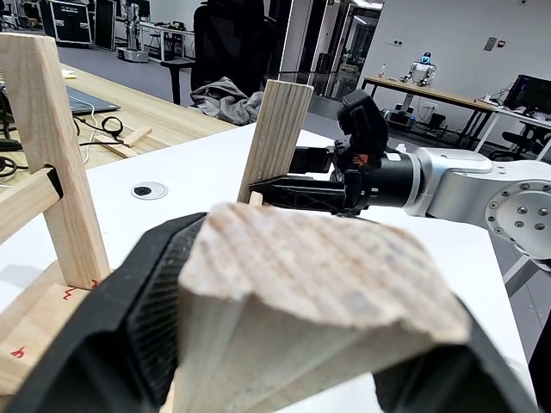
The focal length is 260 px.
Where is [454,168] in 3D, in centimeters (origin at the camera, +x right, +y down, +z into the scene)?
(14.9, -3.7, 21.6)

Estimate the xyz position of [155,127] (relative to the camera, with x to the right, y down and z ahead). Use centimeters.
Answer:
(-31.4, -22.7, 69.8)

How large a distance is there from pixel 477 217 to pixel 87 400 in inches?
10.88

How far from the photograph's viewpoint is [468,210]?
224mm

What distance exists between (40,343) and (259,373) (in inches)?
9.42

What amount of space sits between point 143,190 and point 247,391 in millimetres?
435

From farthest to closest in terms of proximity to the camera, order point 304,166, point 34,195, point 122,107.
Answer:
point 122,107, point 304,166, point 34,195

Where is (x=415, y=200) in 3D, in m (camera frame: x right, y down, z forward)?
(0.128, -0.012, 0.235)

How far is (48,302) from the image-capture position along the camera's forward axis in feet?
0.759

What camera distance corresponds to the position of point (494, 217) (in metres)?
0.218

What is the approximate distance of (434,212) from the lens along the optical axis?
235 mm

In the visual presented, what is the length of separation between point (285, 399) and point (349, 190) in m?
0.176

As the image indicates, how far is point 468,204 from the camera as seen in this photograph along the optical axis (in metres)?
0.221

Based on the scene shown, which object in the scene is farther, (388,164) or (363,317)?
(388,164)

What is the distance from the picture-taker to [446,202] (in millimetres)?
227

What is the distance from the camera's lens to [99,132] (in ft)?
1.970

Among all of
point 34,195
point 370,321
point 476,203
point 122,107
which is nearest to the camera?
point 370,321

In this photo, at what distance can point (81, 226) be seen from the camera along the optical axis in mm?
207

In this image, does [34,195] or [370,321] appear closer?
[370,321]

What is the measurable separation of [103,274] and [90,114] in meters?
0.621

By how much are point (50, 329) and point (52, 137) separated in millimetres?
156

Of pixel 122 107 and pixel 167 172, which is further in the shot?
pixel 122 107

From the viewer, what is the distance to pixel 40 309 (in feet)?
0.741
